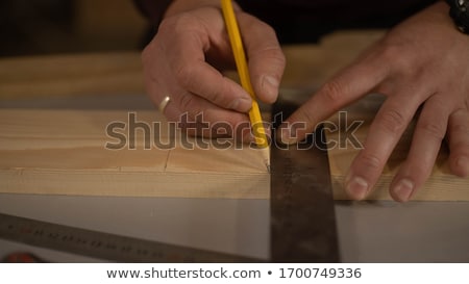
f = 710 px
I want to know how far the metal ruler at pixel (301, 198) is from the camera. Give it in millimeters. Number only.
469
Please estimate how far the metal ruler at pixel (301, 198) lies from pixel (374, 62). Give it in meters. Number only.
0.122
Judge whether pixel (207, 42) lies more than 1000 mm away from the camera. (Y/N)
N
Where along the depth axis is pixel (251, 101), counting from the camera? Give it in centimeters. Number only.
49.2
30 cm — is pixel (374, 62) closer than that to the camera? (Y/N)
N
